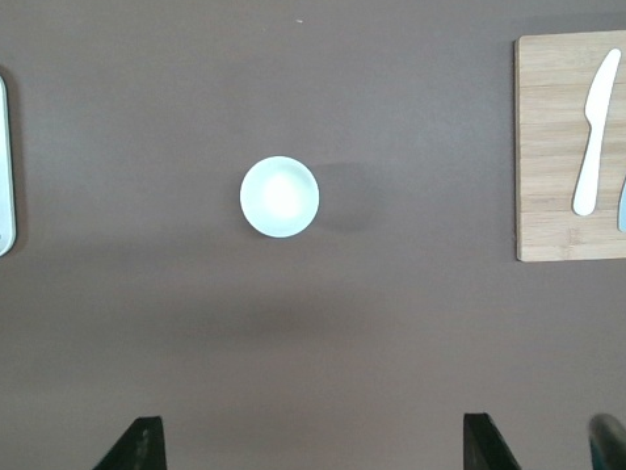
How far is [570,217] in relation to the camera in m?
0.530

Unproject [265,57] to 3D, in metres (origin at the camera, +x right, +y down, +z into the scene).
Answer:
(-0.050, -0.193, 0.554)

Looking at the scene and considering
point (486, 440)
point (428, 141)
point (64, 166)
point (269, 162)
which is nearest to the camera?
point (486, 440)

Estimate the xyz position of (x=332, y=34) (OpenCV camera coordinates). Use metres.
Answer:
(0.022, -0.215, 0.544)

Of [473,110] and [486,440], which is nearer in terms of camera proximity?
[486,440]

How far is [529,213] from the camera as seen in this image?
534 millimetres

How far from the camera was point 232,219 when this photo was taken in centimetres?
57.9

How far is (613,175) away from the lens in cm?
52.1

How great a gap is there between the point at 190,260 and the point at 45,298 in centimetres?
18.1

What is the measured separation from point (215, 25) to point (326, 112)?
151 mm

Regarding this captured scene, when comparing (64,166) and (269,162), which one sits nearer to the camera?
(269,162)

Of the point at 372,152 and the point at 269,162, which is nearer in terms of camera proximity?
the point at 269,162

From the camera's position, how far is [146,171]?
0.582 meters

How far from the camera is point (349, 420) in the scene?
0.593 m

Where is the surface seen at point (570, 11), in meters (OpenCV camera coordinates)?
(0.272, -0.237, 0.517)

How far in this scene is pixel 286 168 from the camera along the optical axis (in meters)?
0.529

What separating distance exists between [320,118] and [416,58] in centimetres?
12.1

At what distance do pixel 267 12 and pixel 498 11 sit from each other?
9.69 inches

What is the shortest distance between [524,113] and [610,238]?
166 mm

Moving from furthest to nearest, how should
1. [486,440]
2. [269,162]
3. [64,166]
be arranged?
1. [64,166]
2. [269,162]
3. [486,440]

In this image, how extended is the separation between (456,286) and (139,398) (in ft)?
1.293

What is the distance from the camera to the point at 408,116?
54.7 centimetres

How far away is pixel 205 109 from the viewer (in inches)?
22.35
